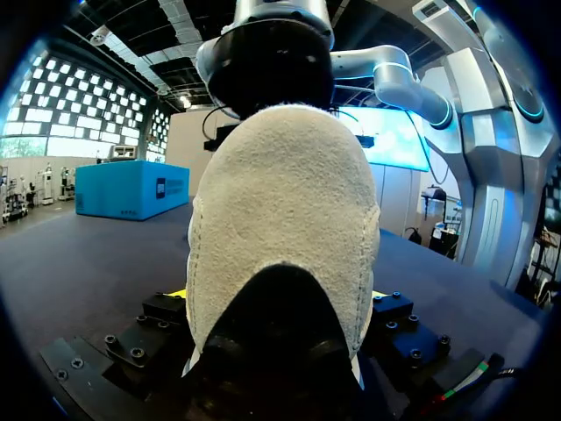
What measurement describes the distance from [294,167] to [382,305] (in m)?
0.088

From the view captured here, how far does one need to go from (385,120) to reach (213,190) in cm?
210.9

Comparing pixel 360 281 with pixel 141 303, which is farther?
pixel 141 303

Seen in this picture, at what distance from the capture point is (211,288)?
63 millimetres

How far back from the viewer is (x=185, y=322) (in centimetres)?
7.4

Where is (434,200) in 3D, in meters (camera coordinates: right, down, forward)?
(2.383, -0.220, 2.102)

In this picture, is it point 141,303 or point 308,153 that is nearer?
point 308,153

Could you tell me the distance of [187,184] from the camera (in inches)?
25.82

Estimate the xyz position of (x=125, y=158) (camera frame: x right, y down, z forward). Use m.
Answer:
(-2.901, -1.068, 2.492)

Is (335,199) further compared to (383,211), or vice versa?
(383,211)

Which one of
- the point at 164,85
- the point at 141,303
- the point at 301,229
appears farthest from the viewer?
the point at 164,85

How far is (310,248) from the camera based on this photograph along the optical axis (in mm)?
62

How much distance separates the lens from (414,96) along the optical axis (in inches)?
12.55

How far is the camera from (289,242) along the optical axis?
6.2cm

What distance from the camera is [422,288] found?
163mm

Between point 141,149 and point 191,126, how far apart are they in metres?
4.198

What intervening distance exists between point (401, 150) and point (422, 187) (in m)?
1.377

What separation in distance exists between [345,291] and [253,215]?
0.044m

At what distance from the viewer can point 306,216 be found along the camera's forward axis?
6.3cm

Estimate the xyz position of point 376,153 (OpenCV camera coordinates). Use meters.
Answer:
(1.014, -0.633, 1.668)

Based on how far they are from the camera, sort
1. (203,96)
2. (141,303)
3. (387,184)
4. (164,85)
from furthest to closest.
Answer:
(203,96), (164,85), (387,184), (141,303)

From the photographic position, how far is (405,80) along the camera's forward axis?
11.71 inches

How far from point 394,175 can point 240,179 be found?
108.70 inches
